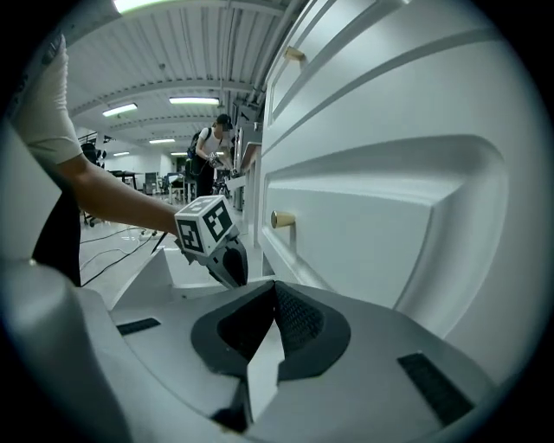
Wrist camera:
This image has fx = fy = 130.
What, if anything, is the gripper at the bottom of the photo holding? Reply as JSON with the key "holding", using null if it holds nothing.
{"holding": null}
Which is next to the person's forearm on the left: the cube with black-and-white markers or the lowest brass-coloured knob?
The cube with black-and-white markers is next to the forearm.
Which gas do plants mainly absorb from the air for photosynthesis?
Carbon dioxide
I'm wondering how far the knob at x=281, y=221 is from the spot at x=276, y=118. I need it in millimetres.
201
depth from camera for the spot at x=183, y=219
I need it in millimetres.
187
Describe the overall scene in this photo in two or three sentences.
A wide-angle view from a gripper shows a large indoor workspace with ceiling strip lights and white furniture with raised panels and brass-coloured knobs on the right. On the left, a person's arm reaches in beside a device topped with a cube covered in black-and-white square markers. Farther back, a person in a dark cap and light top is standing near some equipment.
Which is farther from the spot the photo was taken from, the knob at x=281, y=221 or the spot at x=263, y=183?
spot at x=263, y=183
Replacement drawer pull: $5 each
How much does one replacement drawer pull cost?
$5
